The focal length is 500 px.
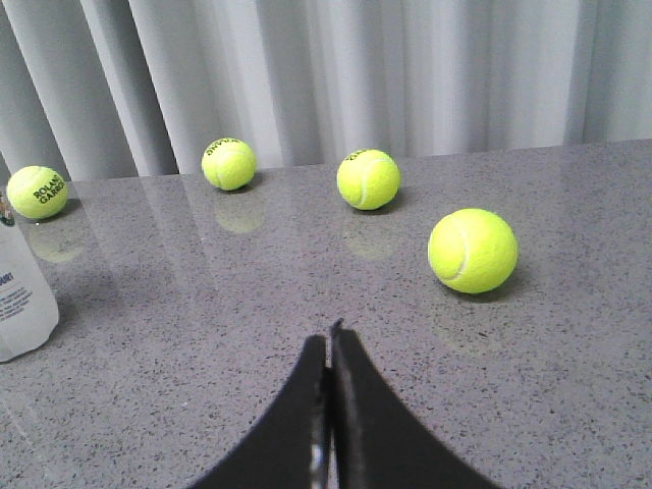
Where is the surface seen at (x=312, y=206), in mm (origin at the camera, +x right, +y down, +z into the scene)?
(-12, -31, 579)

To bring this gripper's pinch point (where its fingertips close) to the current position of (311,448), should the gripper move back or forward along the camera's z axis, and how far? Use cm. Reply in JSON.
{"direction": "back", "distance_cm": 4.6}

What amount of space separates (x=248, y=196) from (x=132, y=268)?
0.175 metres

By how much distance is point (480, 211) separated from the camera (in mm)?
389

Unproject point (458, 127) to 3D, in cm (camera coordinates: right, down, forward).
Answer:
(17.9, -13.8, 66.1)

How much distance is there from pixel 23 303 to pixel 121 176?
17.42 inches

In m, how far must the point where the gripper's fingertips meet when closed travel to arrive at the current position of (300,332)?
0.275

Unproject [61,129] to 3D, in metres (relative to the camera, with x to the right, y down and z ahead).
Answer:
(-0.380, -0.149, 0.735)

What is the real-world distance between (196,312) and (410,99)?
1.343 feet

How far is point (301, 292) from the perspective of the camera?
433 millimetres

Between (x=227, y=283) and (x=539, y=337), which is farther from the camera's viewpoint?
(x=227, y=283)

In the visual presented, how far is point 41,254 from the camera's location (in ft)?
1.859

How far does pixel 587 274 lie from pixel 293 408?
1.265 ft

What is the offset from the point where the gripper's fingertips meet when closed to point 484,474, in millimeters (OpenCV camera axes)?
(82, 96, 151)

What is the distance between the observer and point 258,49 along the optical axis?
639mm

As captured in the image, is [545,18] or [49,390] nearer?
[49,390]

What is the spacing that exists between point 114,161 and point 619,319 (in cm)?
70.6

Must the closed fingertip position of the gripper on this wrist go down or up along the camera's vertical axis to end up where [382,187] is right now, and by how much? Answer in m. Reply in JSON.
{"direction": "up", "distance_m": 0.078}

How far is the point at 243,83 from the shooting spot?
2.215 ft

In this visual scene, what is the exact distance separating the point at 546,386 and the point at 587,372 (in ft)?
0.097

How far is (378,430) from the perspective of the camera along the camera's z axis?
7.4cm

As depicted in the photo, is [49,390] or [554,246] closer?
[49,390]

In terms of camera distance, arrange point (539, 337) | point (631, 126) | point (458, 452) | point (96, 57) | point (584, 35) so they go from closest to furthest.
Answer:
point (458, 452) < point (539, 337) < point (584, 35) < point (631, 126) < point (96, 57)

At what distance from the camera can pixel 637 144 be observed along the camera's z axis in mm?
609

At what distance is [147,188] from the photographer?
27.45 inches

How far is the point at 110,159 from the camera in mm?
782

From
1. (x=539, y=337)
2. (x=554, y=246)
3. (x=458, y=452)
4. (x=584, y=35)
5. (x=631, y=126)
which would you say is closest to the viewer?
(x=458, y=452)
